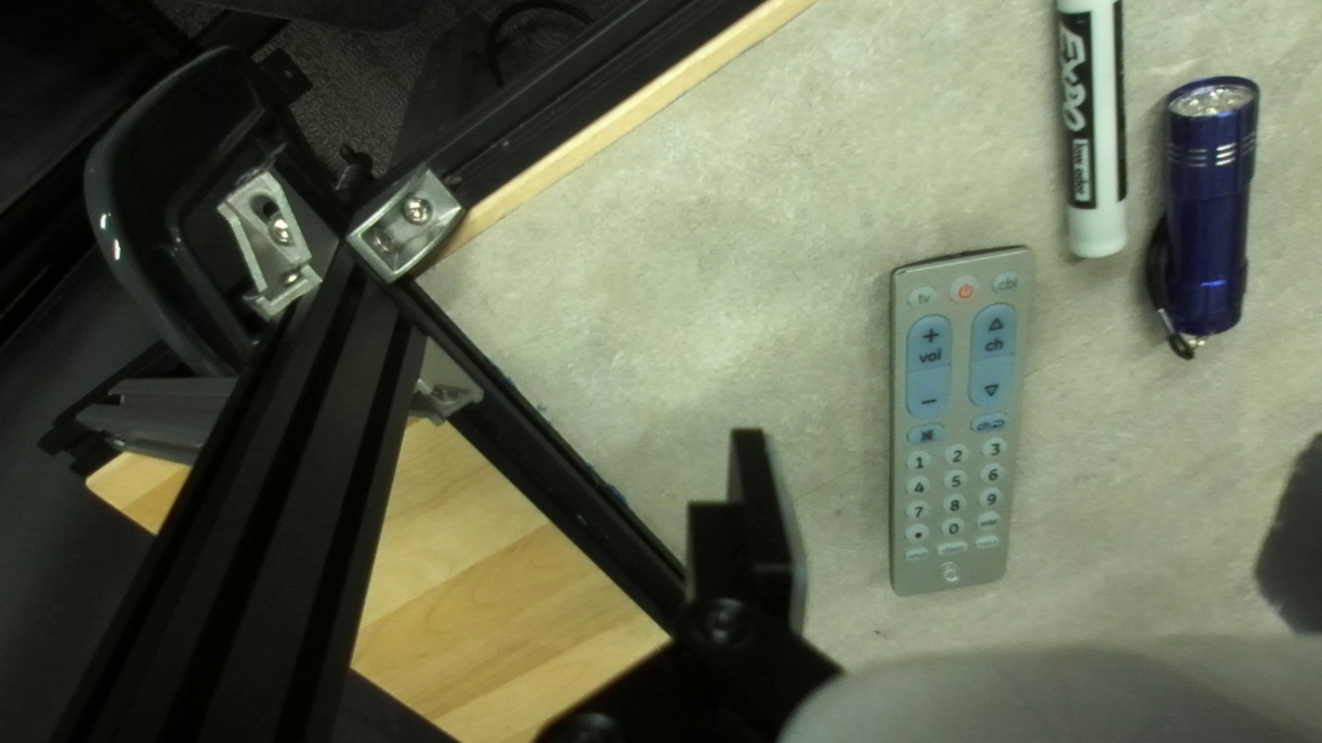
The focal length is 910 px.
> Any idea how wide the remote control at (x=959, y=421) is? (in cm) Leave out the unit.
4.8
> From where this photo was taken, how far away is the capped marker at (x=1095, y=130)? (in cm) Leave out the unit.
27.9
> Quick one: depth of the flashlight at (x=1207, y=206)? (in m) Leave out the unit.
0.294
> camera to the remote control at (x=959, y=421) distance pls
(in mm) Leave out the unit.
336
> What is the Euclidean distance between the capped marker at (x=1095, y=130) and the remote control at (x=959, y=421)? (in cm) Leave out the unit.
10.8
